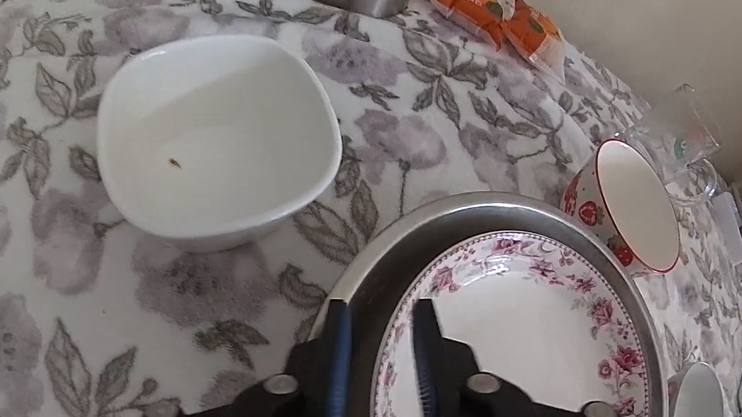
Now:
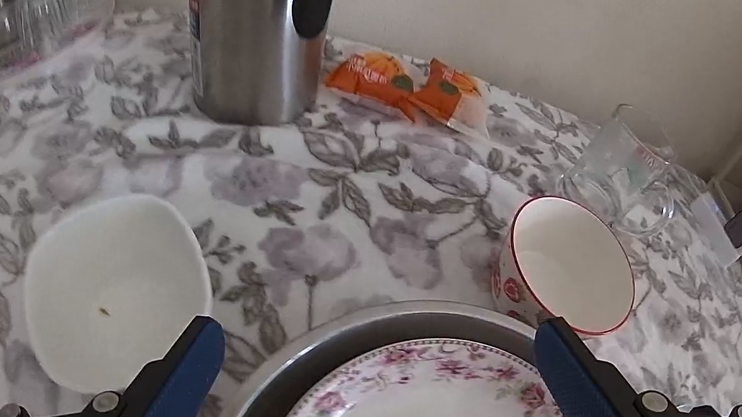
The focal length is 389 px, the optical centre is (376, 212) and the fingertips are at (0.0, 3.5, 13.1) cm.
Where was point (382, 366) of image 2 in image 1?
[491, 252]
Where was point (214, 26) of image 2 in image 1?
out of view
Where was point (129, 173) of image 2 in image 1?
[219, 27]
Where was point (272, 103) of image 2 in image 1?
out of view
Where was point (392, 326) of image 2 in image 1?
[506, 213]
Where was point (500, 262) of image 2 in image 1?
[578, 187]
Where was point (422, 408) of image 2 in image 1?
[513, 304]
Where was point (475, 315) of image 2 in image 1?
[568, 223]
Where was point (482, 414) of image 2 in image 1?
[556, 322]
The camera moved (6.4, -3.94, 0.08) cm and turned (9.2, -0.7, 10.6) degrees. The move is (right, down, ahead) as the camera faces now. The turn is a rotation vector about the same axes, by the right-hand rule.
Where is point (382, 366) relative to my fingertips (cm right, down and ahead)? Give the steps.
Same point in image 1: (491, 252)
Lens distortion: small
Without the rotation = (491, 252) rotated by (-9.2, 0.7, -10.6) degrees = (511, 293)
Disparity in x = 511 - 382 = 129 px
Pixels from centre = 511 - 376 = 135 px
Depth = (focal length * move right - pixels from centre * move ahead) / disparity = (389 * 6.4 - 135 * 0.08) / 129 = (2489.6 - 10.8) / 129 = 2478.8 / 129 = 19.2 cm
Right of the camera ≈ 0.3 cm
Down from the camera ≈ 8.1 cm
From the fingertips = (right, down, depth) - fingertips = (0.3, 8.1, 19.2) - (0.0, 3.5, 13.1) = (0.3, 4.6, 6.1) cm
Would the fingertips close on that exact spot? no
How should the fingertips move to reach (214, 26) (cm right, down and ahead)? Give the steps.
Same point in image 1: out of view, so can't triangulate
Depth by eye ≈ 26.1 cm
Right of the camera ≈ -12.8 cm
Down from the camera ≈ -14.6 cm
From the fingertips = (right, down, depth) - fingertips = (-12.8, -14.6, 26.1) - (0.0, 3.5, 13.1) = (-12.8, -18.1, 13.0) cm
Would the fingertips close on that exact spot? no
